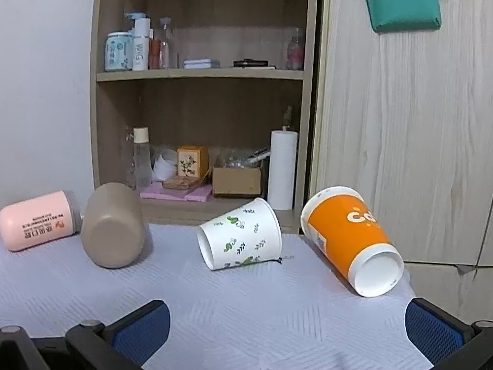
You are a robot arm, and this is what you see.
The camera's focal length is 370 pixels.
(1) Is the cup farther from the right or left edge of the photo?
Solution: left
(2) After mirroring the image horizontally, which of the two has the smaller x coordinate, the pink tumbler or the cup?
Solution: the cup
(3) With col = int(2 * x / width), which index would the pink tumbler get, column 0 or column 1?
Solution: column 0
